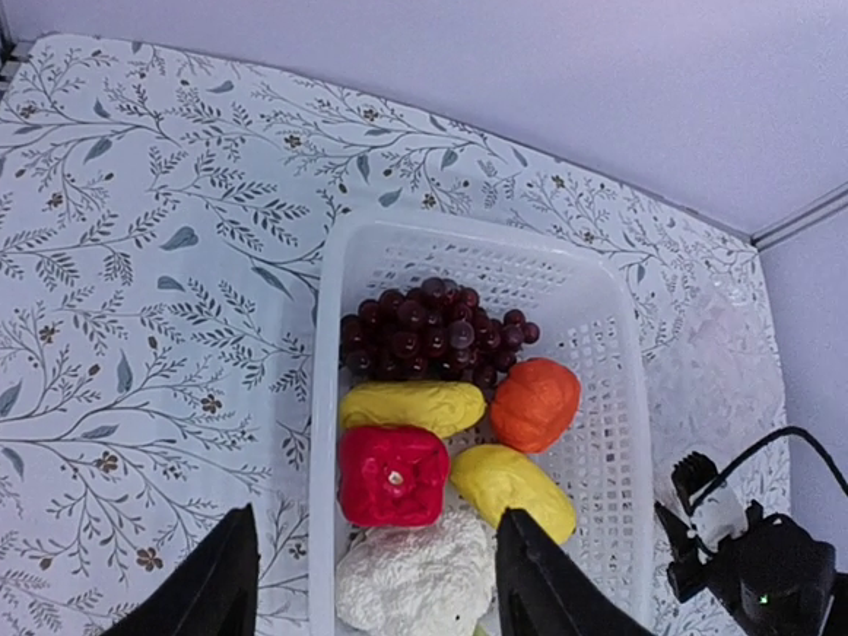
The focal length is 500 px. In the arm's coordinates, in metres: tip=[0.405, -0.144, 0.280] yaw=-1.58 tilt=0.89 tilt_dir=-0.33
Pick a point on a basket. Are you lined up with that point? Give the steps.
Basket: at (327, 375)
Spot straight below the gripper: (244, 485)
Error right in the image ≈ 0.034 m
Error up in the image ≈ 0.066 m
Image right, in the arm's axes = (cos(yaw), sin(yaw)) = (cos(-1.58), sin(-1.58)) = (-0.009, -1.000)
Image up, in the arm's axes = (-sin(yaw), cos(yaw)) = (1.000, -0.009)
Move = error right × image right + error up × image up = 0.034 × (-0.009, -1.000) + 0.066 × (1.000, -0.009) = (0.066, -0.035) m
Goal = tip + move = (0.405, -0.144) + (0.066, -0.035) = (0.471, -0.179) m
Length of the move = √(0.066² + (-0.035)²) = 0.075 m
Lined up (within 0.02 m)? 0.075 ≥ 0.02, so no
